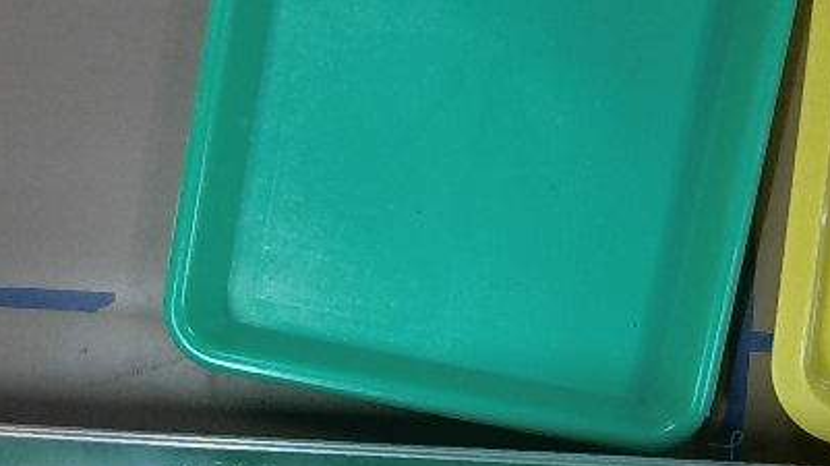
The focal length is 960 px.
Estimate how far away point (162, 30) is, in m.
0.453
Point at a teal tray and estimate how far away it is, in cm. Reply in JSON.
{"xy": [491, 81], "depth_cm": 44.6}
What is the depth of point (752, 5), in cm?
42.7
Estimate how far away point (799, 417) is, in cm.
42.5
